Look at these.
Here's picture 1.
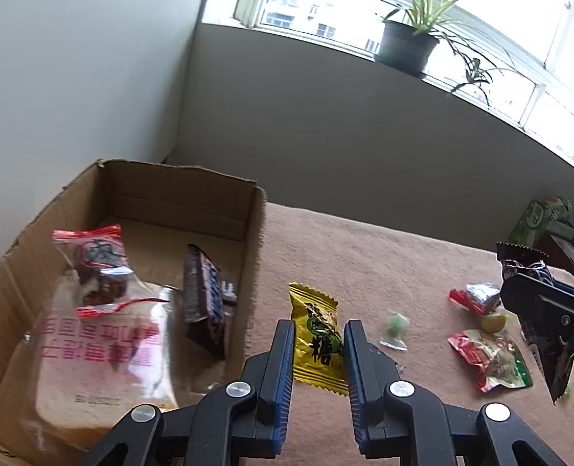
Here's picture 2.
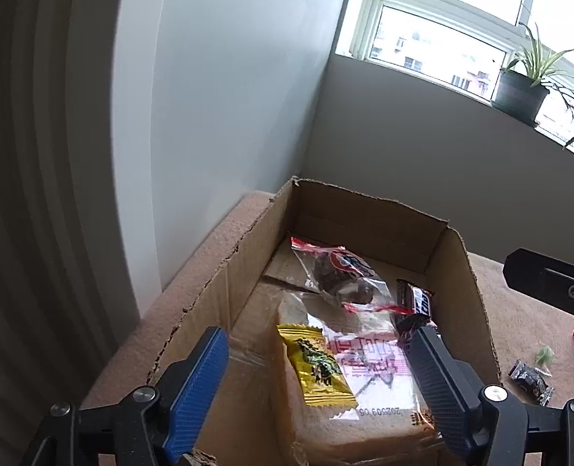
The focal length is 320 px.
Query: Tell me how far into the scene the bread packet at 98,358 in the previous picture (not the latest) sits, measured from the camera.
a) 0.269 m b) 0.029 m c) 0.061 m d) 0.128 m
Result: d
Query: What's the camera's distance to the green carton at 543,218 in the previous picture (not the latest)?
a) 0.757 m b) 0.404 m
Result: a
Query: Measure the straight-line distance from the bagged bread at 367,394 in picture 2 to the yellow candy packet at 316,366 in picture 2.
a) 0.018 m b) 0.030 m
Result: b
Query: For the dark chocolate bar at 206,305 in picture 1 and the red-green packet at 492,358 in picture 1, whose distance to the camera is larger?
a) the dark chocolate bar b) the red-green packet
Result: b
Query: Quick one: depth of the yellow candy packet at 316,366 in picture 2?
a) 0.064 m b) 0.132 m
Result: b
